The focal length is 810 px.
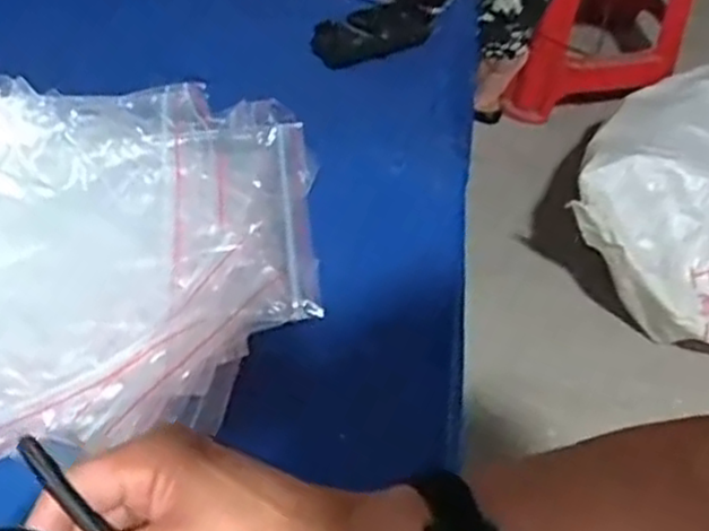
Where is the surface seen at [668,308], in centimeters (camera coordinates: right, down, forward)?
(51.0, 7.0, 137.7)

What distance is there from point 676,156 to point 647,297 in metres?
0.292

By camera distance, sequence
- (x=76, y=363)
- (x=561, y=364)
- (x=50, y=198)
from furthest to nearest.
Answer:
(x=561, y=364) > (x=50, y=198) > (x=76, y=363)

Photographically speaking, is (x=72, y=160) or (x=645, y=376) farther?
(x=645, y=376)

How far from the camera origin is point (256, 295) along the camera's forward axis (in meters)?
0.520

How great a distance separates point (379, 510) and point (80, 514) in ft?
0.394

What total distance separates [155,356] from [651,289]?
1.068 metres

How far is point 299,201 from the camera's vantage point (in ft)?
1.918

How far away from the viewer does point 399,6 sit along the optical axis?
0.798 m

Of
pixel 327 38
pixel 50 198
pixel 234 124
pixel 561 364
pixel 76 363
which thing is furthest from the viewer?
pixel 561 364

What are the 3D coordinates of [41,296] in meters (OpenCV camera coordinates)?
(-0.203, 0.020, 0.507)

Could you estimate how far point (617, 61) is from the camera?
6.538 ft

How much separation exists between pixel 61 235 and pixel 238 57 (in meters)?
0.610

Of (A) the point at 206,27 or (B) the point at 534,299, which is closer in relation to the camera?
(A) the point at 206,27

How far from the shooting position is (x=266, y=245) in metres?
0.561

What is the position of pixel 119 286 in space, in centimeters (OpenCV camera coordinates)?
(-15.4, 1.4, 51.8)

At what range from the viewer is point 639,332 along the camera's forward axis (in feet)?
4.985

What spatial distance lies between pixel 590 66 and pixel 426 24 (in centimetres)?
126.5

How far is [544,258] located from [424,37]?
3.027ft

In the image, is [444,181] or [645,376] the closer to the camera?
[444,181]

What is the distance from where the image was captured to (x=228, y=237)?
53.6 cm

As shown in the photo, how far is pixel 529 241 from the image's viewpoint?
169.9cm

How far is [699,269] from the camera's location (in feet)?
4.615
